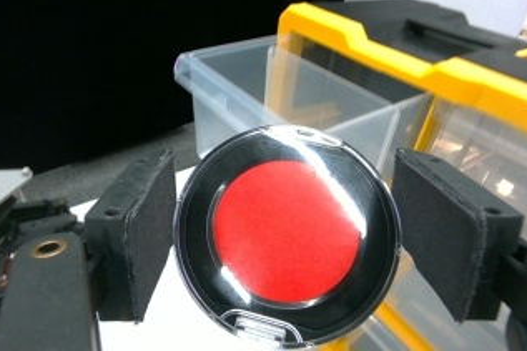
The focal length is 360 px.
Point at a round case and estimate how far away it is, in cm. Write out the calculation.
Pixel: (288, 247)
Endpoints: (175, 236), (399, 236)
Apparent size = 399 - 175 = 224 px
Physical size ≈ 5.3 cm
Distance from the camera = focal length · physical size / apparent size = 360 · 5.3 / 224 = 8.5 cm
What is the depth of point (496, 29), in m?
1.17
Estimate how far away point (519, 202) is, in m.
0.19
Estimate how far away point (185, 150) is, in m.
1.66
